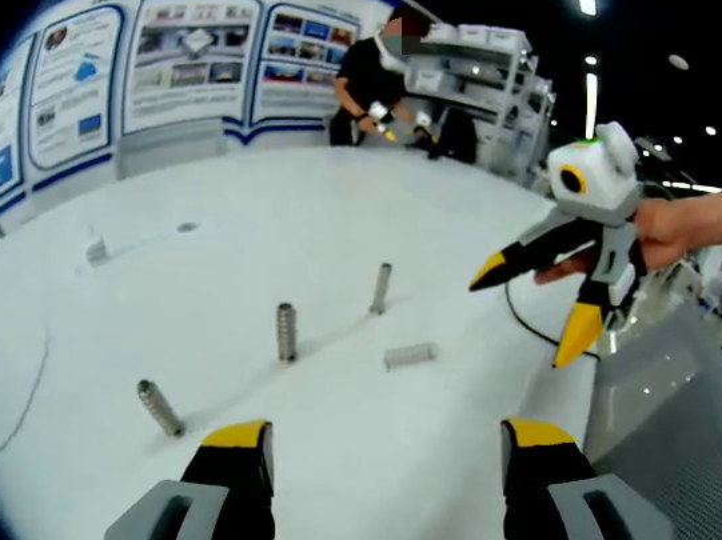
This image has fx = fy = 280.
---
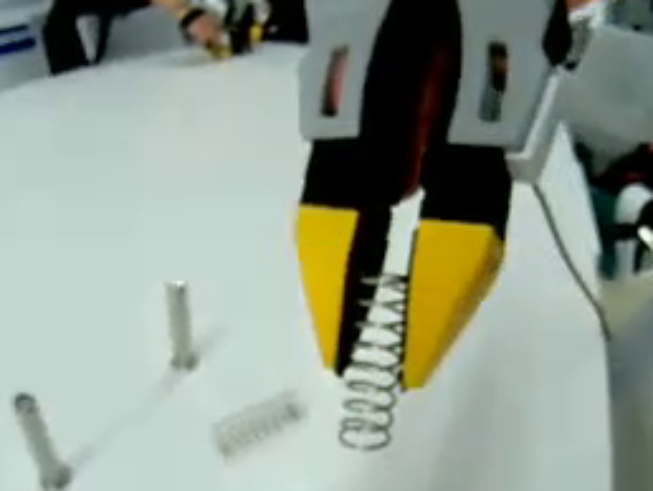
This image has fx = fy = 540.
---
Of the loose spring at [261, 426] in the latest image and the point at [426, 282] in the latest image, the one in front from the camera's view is the point at [426, 282] in the latest image.
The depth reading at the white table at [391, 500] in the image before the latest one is 14 centimetres.
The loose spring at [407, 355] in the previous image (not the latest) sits 25 centimetres from the camera.
